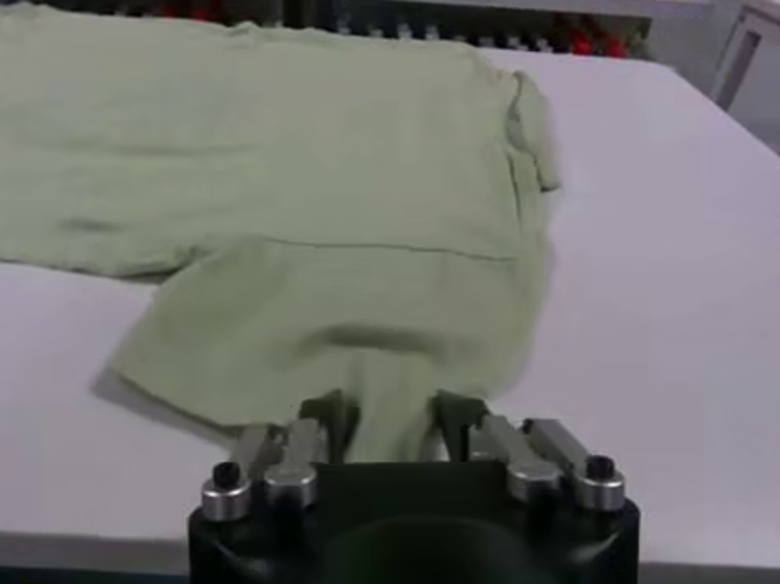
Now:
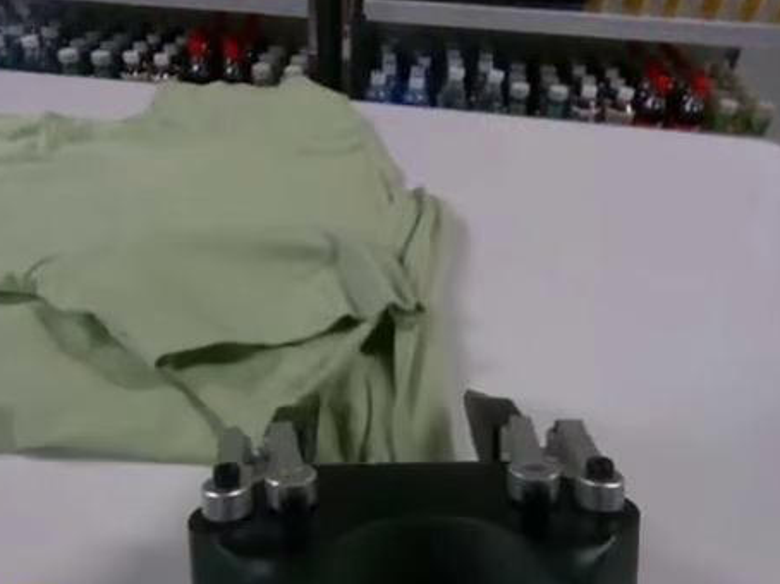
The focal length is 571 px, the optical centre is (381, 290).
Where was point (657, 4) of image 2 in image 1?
out of view
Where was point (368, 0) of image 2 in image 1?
out of view
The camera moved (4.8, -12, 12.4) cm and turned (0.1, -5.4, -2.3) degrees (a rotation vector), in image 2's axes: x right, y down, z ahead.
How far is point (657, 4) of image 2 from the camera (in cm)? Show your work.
Match in image 1: out of view, so can't triangulate
Estimated depth ≈ 107.2 cm
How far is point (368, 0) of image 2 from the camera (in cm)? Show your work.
Match in image 1: out of view, so can't triangulate
Estimated depth ≈ 107.6 cm
